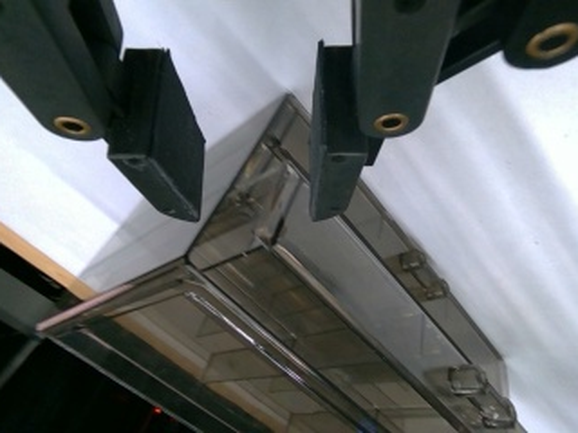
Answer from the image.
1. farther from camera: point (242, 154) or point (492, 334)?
Point (492, 334) is the farther one.
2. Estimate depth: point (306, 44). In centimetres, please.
Approximately 16.2 cm.
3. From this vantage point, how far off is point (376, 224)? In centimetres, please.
That's 19.6 cm.
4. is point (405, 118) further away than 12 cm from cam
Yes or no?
No
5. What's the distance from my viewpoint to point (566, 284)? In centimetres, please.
It's about 20.9 cm away.
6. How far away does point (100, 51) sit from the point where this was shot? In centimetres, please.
6.6 cm or so.
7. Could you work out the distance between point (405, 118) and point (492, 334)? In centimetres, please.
Best guess: 23.8 cm.
